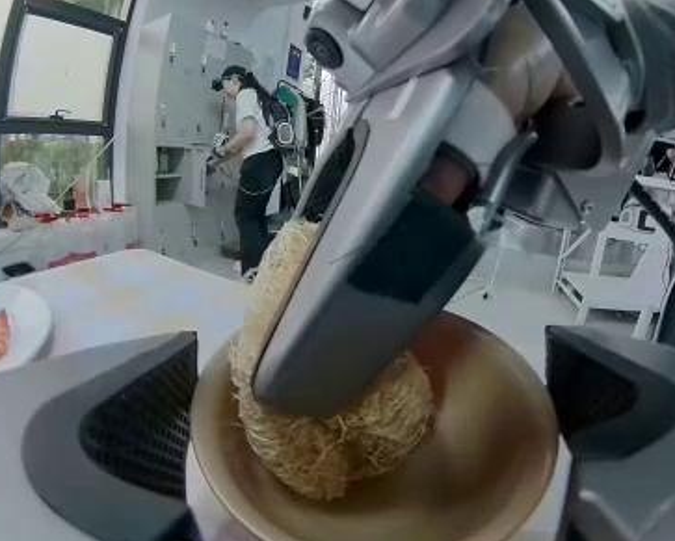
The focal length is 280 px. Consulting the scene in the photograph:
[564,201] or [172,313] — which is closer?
[564,201]

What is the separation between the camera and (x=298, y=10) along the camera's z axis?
2.781 metres

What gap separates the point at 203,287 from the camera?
25.5 centimetres

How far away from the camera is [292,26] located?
2822mm

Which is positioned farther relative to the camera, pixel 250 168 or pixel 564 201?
pixel 250 168

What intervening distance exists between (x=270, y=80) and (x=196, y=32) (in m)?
1.272

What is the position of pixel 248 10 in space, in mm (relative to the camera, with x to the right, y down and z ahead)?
(-1095, -2671, 2168)

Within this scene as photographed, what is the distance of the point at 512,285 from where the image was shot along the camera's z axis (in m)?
2.106

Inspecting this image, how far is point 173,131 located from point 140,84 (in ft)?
1.507

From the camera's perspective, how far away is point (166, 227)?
190.3cm

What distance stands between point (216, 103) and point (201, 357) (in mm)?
2359

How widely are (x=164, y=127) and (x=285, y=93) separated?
65.83 inches

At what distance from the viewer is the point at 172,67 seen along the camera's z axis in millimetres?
1488

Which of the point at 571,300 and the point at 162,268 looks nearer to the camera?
the point at 162,268

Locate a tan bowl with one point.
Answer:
(449, 502)

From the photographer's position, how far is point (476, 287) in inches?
82.54

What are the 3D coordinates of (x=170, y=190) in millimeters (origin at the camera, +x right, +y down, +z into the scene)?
(-1209, -512, 1848)

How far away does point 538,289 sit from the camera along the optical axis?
200.5 centimetres
